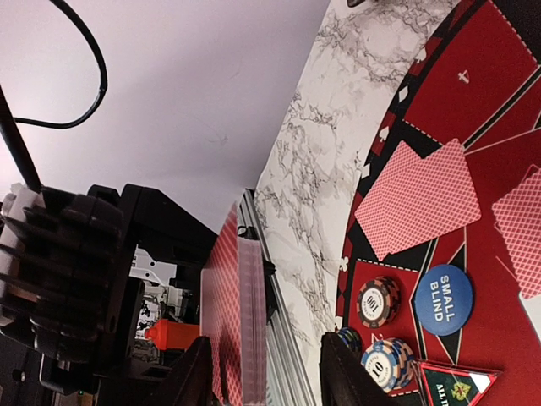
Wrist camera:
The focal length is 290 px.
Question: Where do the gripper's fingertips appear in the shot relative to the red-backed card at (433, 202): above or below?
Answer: Below.

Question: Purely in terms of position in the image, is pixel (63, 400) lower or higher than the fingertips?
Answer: Lower.

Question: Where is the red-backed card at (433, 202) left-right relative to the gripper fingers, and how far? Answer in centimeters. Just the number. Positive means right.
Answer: 12.5

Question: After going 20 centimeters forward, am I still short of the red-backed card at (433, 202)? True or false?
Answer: False.

